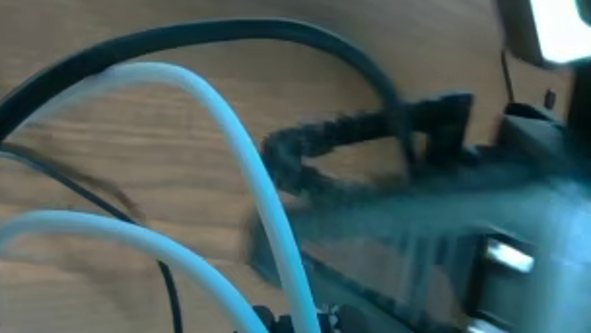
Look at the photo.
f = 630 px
Tell me how far into the scene the point at (150,143) sits, measured from the camera. Give it in centimeters. Answer in a sentence.
Answer:
The camera's distance to the point at (150,143) comes out to 40.4 centimeters.
How far is the point at (537,100) to the point at (389,330) in centimeters? Answer in a sentence.
Answer:
The segment joining the point at (537,100) and the point at (389,330) has a length of 64.0 centimeters.
Of the two, the point at (537,100) and the point at (389,330), which one is farther back? Answer in a sentence.
Answer:
Given the point at (537,100) and the point at (389,330), the farther one from the lens is the point at (537,100).
camera to the point at (72,4) distance pls
Give it in centimeters. Answer in a sentence.
Answer:
The point at (72,4) lies at roughly 38.2 centimeters from the camera.
Camera-to-point at (498,285) range in centimeters? Answer in a sentence.
Answer:
From the viewpoint of this photo, the point at (498,285) is 15.1 centimeters away.
Give me the depth of the point at (413,298). Give it in centimeters. Answer in a sentence.
Answer:
The camera sees the point at (413,298) at a depth of 15.9 centimeters.
